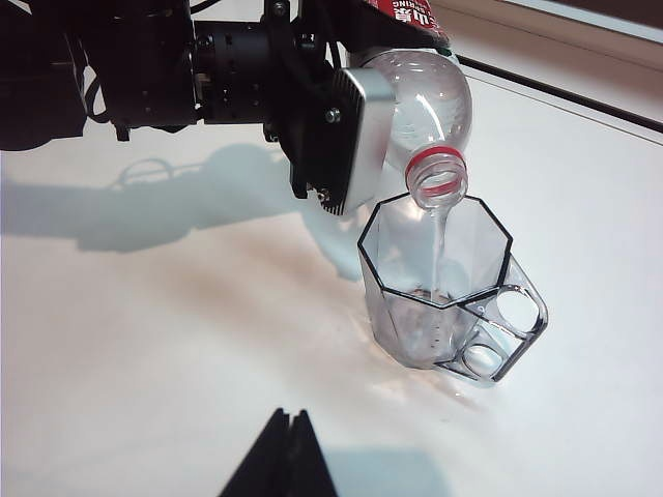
Question: How far must I translate sideways so my jaws align with the bottle?
Answer: That's 5.3 centimetres to the right.

Question: how much further does the gripper need to advance to be level with the bottle
Answer: Close to 17.3 centimetres.

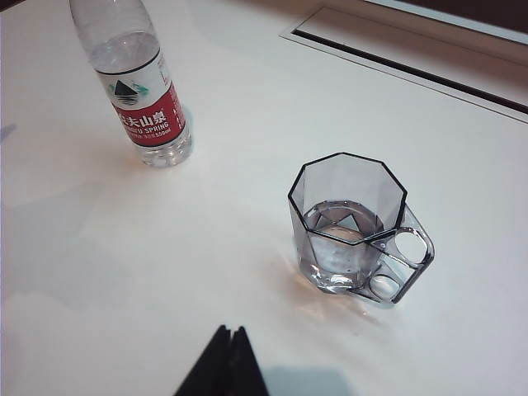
Question: How far must I translate sideways so my jaws align with the mug?
Answer: That's 7.8 centimetres to the right.

Question: how much further does the gripper need to advance to be level with the mug
Answer: Close to 21.5 centimetres.

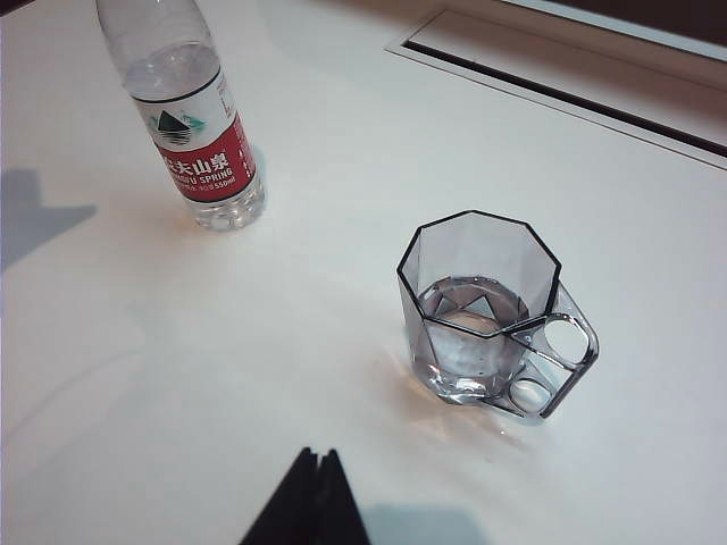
Question: How far must I translate sideways so my jaws align with the bottle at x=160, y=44?
Answer: That's 11.7 centimetres to the left.

Question: how much further does the gripper need to advance to be level with the bottle
Answer: Close to 25.9 centimetres.

